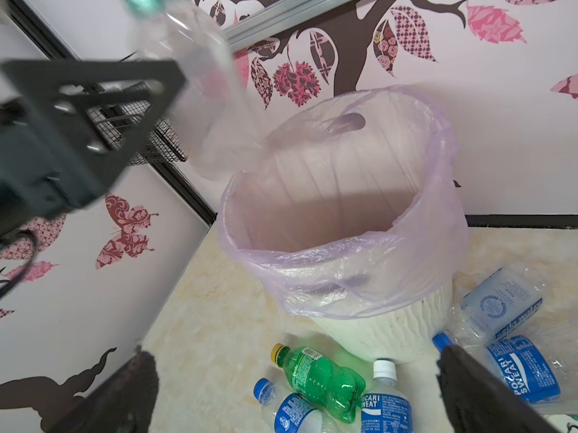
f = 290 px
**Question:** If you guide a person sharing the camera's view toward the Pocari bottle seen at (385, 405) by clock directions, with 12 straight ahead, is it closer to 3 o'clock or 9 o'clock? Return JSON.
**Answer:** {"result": "3 o'clock"}

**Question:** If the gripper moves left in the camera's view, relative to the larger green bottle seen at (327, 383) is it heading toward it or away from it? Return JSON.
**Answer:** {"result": "away from it"}

